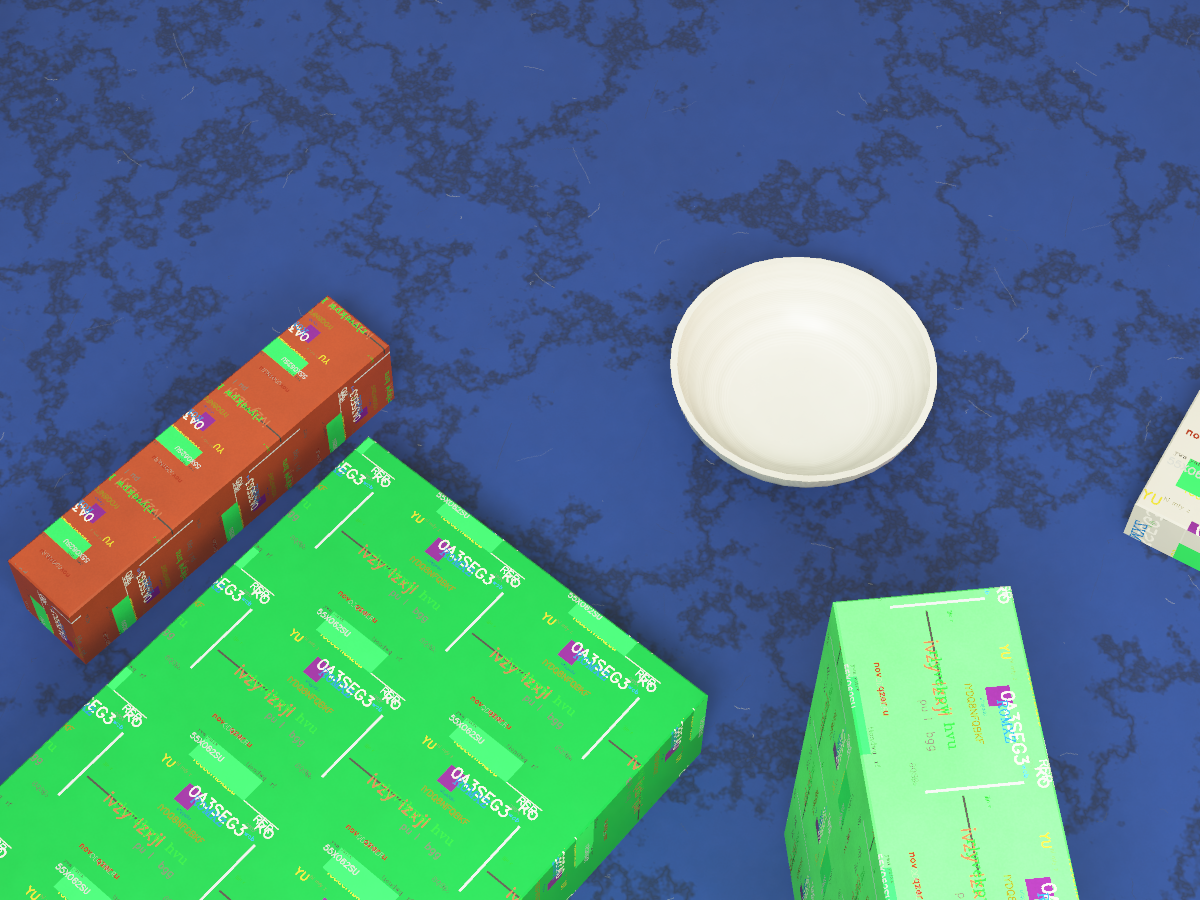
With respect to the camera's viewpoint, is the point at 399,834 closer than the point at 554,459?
Yes

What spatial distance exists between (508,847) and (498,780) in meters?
0.028

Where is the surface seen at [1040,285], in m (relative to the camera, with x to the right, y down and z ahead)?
(0.204, -0.076, 1.164)

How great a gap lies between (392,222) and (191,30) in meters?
0.155

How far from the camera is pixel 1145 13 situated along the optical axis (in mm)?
1250

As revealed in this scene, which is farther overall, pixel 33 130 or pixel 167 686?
pixel 33 130

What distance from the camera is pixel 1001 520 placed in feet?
3.607

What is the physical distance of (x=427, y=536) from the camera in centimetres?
102.6

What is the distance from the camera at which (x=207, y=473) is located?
105.3cm

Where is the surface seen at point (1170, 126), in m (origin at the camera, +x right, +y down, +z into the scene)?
(0.276, -0.156, 1.213)

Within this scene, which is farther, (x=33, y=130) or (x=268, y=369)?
(x=33, y=130)

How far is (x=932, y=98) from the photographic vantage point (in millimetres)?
1220

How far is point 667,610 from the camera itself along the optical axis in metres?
1.074

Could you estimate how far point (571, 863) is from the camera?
3.201 feet

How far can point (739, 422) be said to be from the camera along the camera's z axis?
1.118m

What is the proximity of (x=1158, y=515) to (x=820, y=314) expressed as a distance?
17.8 cm

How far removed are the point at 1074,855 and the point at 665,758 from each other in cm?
17.4
